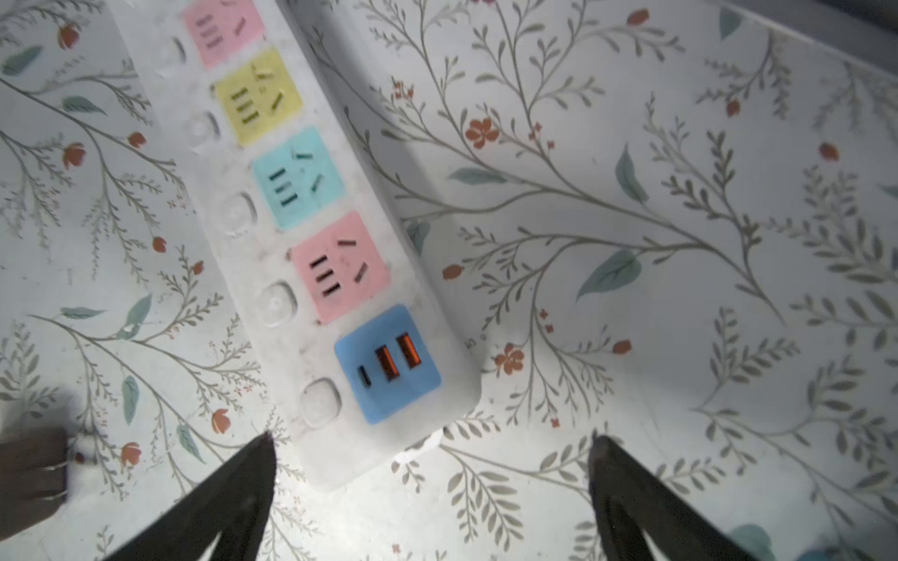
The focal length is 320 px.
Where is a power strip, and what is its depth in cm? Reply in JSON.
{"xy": [369, 370], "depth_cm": 12.6}
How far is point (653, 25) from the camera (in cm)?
15.6
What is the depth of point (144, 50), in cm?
15.2
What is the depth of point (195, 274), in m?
0.172
